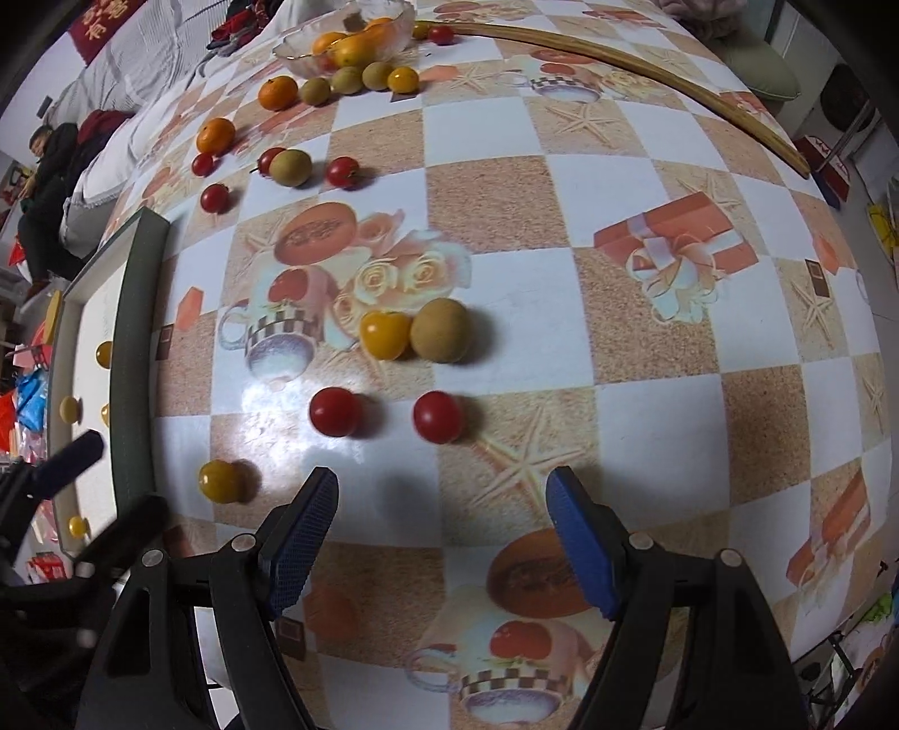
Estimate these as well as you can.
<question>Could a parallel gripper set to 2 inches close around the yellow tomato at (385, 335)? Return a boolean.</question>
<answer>true</answer>
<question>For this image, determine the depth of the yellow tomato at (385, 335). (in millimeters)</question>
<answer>131 millimeters or so.</answer>
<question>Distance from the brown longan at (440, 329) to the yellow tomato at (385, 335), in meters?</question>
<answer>0.022 meters or so.</answer>
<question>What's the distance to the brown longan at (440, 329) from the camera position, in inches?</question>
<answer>Maybe 4.9 inches.</answer>
